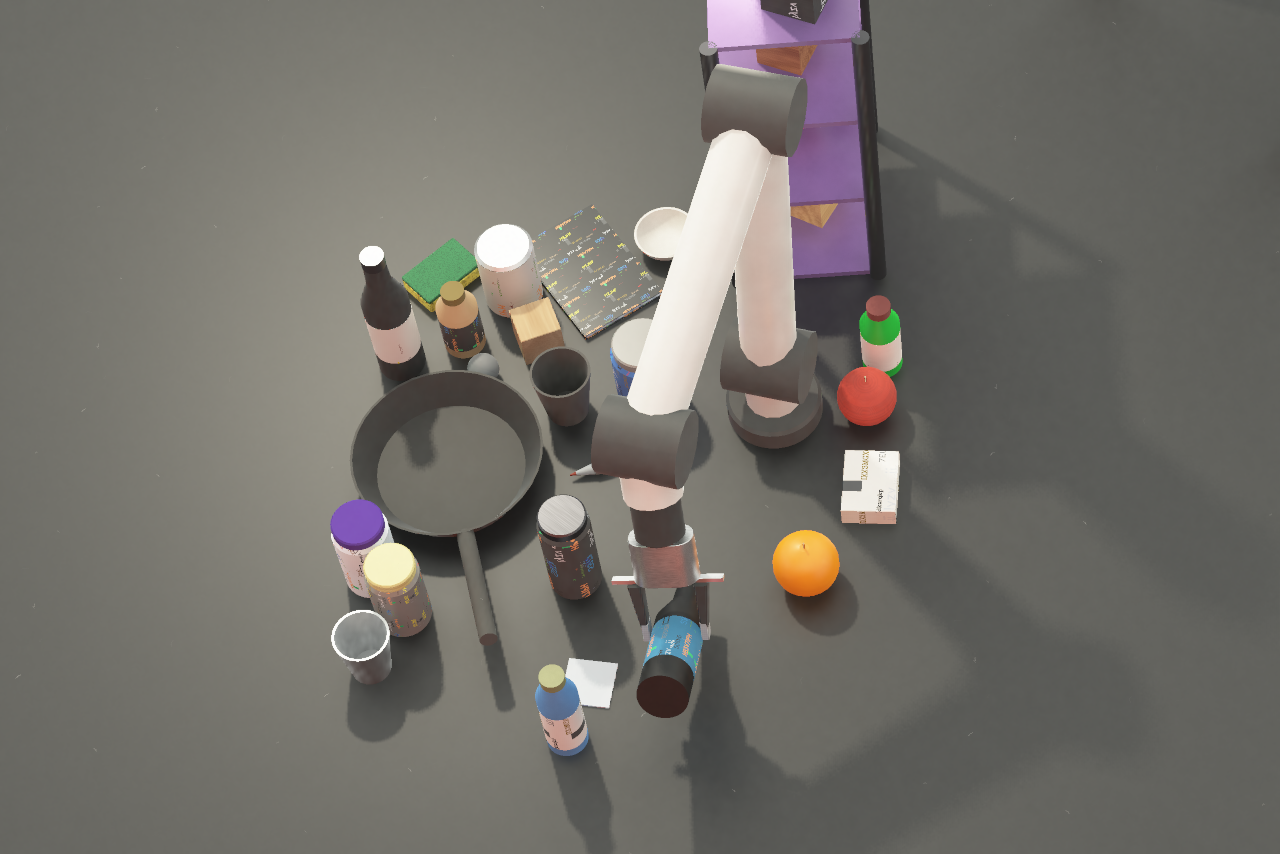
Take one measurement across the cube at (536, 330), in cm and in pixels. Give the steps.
Real size ≈ 6.2 cm
Edge pixels: (527, 304), (544, 350)
Size in the image = sqrt((544 - 527)^2 + (350 - 304)^2) = 49 px
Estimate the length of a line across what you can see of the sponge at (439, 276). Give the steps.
Real size ≈ 9.3 cm
Edge pixels: (414, 296), (470, 253)
Size in the image = sqrt((470 - 414)^2 + (296 - 253)^2) = 71 px
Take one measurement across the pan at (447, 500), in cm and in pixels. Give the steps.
Real size ≈ 19.3 cm
Edge pixels: (352, 477), (504, 514)
Size in the image = sqrt((504 - 352)^2 + (514 - 477)^2) = 156 px
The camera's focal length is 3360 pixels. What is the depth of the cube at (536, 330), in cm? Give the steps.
Distance = focal length * real size / size in the image = 3360 * 6.2 / 49 = 425.1 cm
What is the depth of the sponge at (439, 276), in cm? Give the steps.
Distance = focal length * real size / size in the image = 3360 * 9.3 / 71 = 440.1 cm
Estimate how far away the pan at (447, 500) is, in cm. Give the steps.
Distance = focal length * real size / size in the image = 3360 * 19.3 / 156 = 415.7 cm
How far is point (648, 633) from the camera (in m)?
3.877
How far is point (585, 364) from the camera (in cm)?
414.0
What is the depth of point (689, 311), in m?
3.708
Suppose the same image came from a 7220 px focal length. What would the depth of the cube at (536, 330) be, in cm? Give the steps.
Distance = focal length * real size / size in the image = 7220 * 6.2 / 49 = 913.6 cm
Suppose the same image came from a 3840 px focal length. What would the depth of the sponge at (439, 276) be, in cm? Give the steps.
Distance = focal length * real size / size in the image = 3840 * 9.3 / 71 = 503.0 cm
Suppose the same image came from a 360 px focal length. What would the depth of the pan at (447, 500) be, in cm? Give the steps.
Distance = focal length * real size / size in the image = 360 * 19.3 / 156 = 44.5 cm
